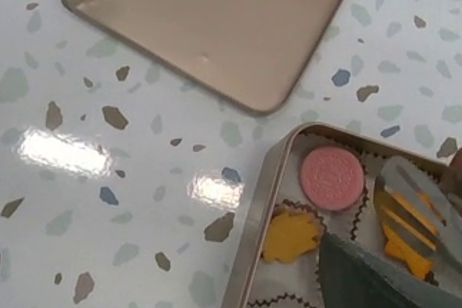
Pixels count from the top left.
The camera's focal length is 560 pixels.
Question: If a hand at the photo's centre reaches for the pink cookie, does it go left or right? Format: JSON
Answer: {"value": "right"}

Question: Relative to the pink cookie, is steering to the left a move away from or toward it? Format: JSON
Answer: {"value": "away from"}

